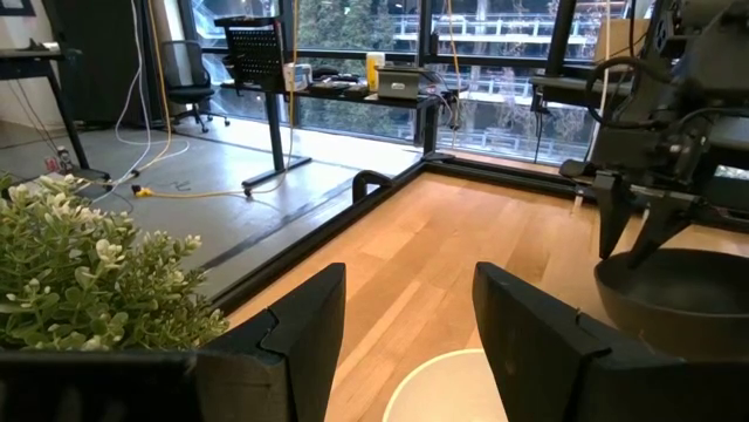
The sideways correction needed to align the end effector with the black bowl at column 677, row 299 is 306 mm right.
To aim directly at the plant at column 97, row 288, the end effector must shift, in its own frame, down.
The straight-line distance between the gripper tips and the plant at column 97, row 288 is 159 mm.
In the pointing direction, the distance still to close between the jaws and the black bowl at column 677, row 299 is 248 mm.
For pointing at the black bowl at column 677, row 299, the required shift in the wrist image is down.
